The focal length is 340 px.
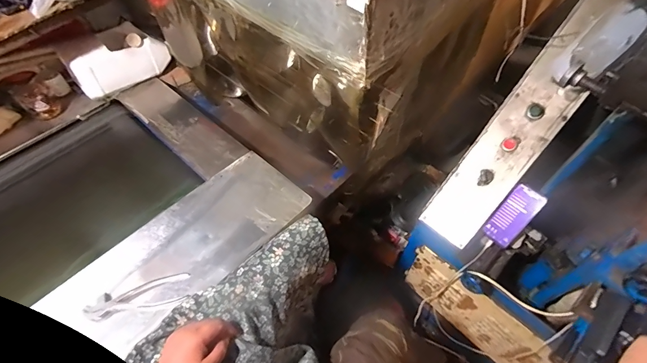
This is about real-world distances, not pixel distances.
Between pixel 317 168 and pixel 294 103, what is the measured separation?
19.6cm

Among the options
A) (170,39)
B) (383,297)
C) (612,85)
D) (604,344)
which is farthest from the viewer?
(383,297)

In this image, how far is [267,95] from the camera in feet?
3.171

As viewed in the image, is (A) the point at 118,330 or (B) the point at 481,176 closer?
(A) the point at 118,330

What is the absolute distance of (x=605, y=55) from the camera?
665 millimetres

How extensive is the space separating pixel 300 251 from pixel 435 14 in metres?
0.521

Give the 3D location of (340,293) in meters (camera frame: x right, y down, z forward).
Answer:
(0.061, 0.409, 1.256)

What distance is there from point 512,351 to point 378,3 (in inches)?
37.04

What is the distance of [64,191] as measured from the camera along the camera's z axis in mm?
844

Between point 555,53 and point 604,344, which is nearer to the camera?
point 604,344

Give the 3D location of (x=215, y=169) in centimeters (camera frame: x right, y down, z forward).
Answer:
(-26.4, -2.8, 84.4)

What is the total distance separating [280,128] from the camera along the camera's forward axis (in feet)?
3.349

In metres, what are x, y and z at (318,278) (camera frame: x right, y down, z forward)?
(-0.012, 0.209, 0.744)

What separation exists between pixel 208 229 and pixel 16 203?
508 millimetres

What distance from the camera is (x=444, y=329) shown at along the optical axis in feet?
3.815

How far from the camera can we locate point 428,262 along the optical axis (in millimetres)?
975

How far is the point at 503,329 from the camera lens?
90.5cm

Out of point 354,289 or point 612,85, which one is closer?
point 612,85

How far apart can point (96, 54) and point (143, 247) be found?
0.577m

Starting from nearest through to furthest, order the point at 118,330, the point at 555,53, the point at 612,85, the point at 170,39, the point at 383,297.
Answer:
1. the point at 612,85
2. the point at 118,330
3. the point at 555,53
4. the point at 170,39
5. the point at 383,297

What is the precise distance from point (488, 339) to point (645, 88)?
2.492 ft

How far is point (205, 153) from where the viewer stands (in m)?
0.887

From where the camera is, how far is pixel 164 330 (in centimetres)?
58.1
